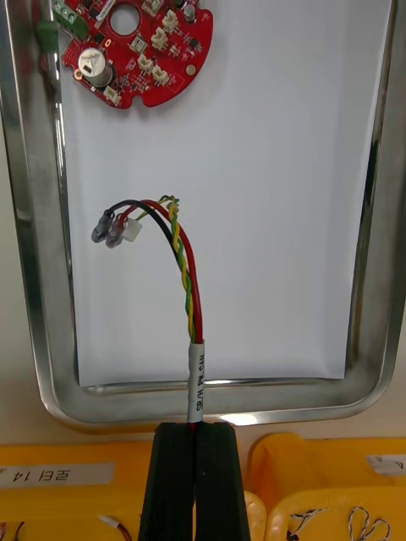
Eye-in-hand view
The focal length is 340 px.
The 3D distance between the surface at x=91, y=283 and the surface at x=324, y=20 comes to 23.4 centimeters.
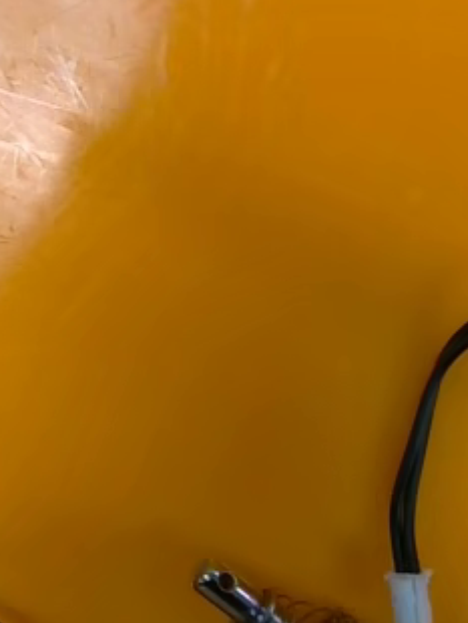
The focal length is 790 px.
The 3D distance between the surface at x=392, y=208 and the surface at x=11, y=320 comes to 5.6 centimeters.
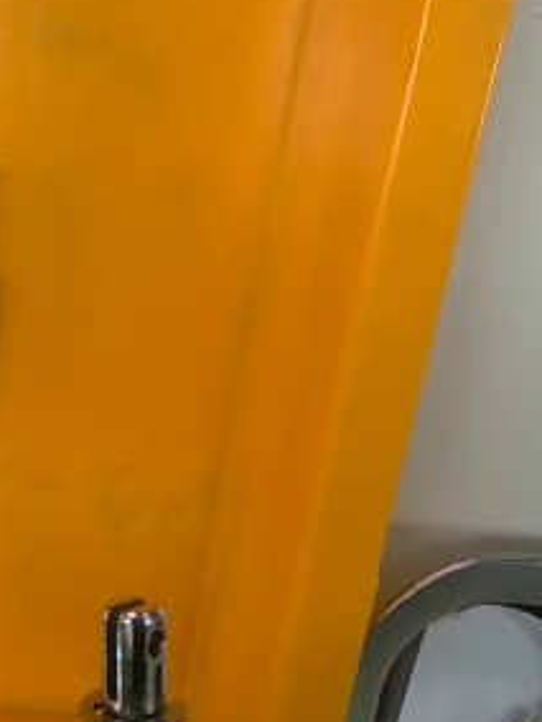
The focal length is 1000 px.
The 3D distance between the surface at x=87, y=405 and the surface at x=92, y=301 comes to 2.5 centimeters.
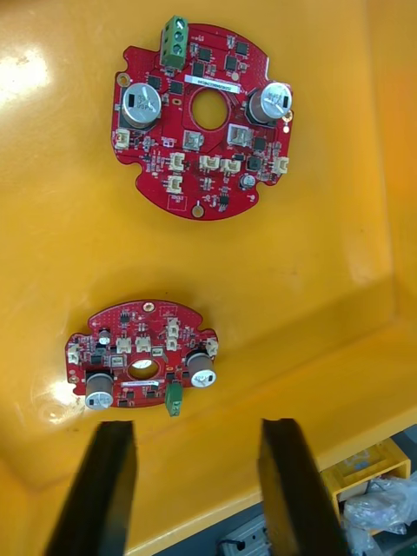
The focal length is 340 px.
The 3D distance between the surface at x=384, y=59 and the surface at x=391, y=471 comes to 197.6 centimeters.
